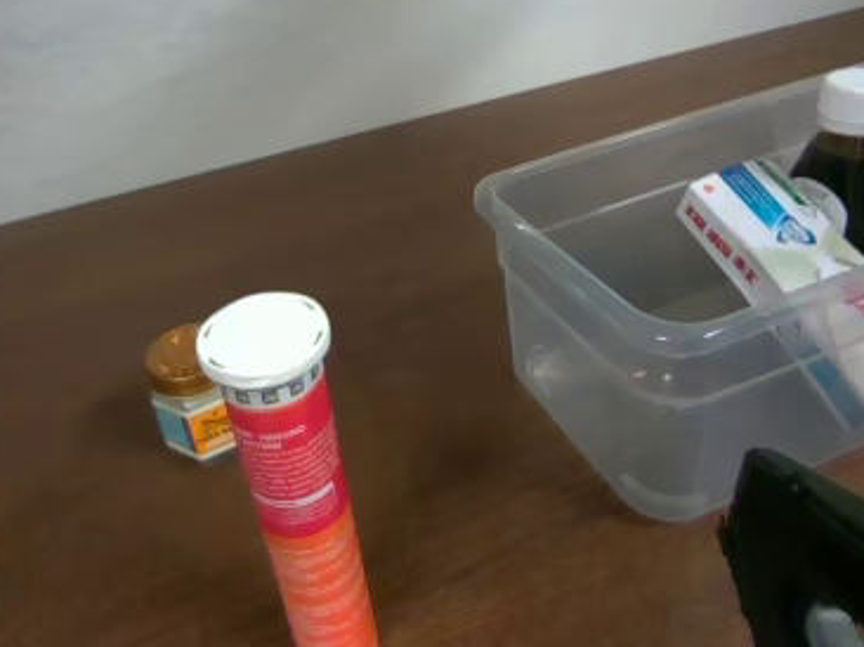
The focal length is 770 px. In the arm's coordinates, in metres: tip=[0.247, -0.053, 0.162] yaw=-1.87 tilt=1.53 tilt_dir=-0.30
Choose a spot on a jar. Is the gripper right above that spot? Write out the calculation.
Jar: pixel (187, 397)
Going straight down, the gripper lands: below the image
Offset right in the image ≈ -0.095 m
Offset up in the image ≈ 0.188 m
Image right, in the arm's axes = (cos(yaw), sin(yaw)) = (cos(-1.87), sin(-1.87)) = (-0.295, -0.956)
Image up, in the arm's axes = (-sin(yaw), cos(yaw)) = (0.956, -0.295)
Move = offset right · image right + offset up · image up = -0.095 · (-0.295, -0.956) + 0.188 · (0.956, -0.295) = (0.208, 0.035) m
New position = tip + move = (0.247, -0.053) + (0.208, 0.035) = (0.455, -0.018) m
Length of the move = √(0.208² + 0.035²) = 0.211 m
Lined up (within 0.02 m)? 0.211 ≥ 0.02, so no
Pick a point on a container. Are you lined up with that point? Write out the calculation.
Container: pixel (664, 376)
Going straight down, the gripper lands: below the image
Offset right in the image ≈ 0.085 m
Offset up in the image ≈ 0.126 m
Image right, in the arm's axes = (cos(yaw), sin(yaw)) = (cos(-1.87), sin(-1.87)) = (-0.295, -0.956)
Image up, in the arm's axes = (-sin(yaw), cos(yaw)) = (0.956, -0.295)
Move = offset right · image right + offset up · image up = 0.085 · (-0.295, -0.956) + 0.126 · (0.956, -0.295) = (0.095, -0.118) m
New position = tip + move = (0.247, -0.053) + (0.095, -0.118) = (0.342, -0.171) m
Length of the move = √(0.095² + (-0.118)²) = 0.151 m
Lined up (within 0.02 m)? 0.151 ≥ 0.02, so no
